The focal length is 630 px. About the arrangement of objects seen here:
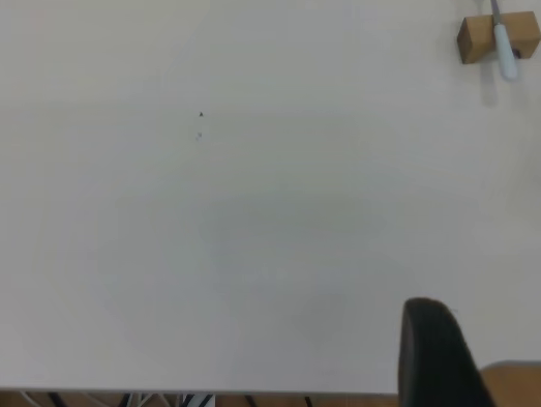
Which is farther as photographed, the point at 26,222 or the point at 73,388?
the point at 26,222

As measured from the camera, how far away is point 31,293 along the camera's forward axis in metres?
0.496

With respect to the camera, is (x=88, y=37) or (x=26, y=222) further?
(x=88, y=37)

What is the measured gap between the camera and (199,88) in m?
0.569

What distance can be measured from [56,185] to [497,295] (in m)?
0.364

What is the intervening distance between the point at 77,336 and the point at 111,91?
219 millimetres

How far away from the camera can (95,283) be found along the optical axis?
0.497 meters

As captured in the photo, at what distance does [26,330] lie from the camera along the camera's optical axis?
48.4 cm

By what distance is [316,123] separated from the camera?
54.9 centimetres

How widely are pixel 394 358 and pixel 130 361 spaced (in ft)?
0.634

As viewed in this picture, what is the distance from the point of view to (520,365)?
46.1 centimetres

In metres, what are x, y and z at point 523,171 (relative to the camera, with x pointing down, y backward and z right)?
(-0.027, -0.521, 0.209)

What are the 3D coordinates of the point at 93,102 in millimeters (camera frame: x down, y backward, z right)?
(-90, -568, -157)

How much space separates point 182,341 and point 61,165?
0.187 meters

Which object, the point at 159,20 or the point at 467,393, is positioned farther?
the point at 159,20

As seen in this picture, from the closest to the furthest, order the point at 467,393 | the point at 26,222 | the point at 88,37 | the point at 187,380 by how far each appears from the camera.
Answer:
1. the point at 467,393
2. the point at 187,380
3. the point at 26,222
4. the point at 88,37

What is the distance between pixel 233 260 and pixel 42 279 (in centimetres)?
14.8

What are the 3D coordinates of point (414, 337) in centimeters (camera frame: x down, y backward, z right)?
(2.3, -10.8, 2.5)

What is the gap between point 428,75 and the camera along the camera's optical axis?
1.852 ft

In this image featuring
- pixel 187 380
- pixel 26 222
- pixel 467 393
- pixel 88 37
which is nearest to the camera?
pixel 467 393

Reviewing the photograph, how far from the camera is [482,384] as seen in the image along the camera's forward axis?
0.091 m

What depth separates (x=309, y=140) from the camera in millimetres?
542

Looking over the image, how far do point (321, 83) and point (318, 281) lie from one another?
7.27 inches
